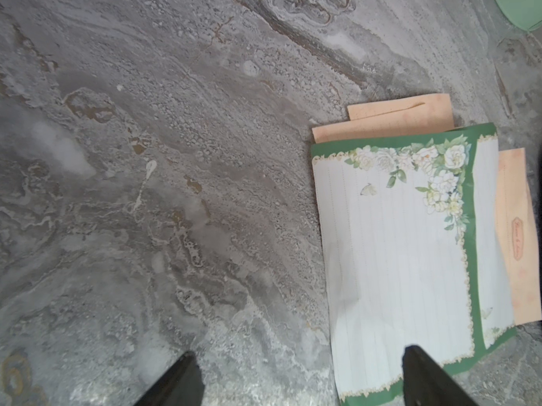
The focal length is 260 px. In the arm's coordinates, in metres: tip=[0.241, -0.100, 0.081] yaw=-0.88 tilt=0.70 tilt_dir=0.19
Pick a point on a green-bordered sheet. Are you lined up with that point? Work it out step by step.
Green-bordered sheet: at (416, 271)
Spot straight below the gripper: (258, 312)
Error right in the picture ≈ 0.109 m
Error up in the picture ≈ 0.020 m
Picture right, in the arm's axes = (cos(yaw), sin(yaw)) = (cos(-0.88), sin(-0.88)) = (0.637, -0.771)
Picture up, in the arm's axes = (-sin(yaw), cos(yaw)) = (0.771, 0.637)
Move = error right × picture right + error up × picture up = 0.109 × (0.637, -0.771) + 0.020 × (0.771, 0.637) = (0.085, -0.071) m
Goal = tip + move = (0.241, -0.100) + (0.085, -0.071) = (0.326, -0.171) m
Length of the move = √(0.085² + (-0.071)²) = 0.111 m
Lined up (within 0.02 m)? 0.111 ≥ 0.02, so no
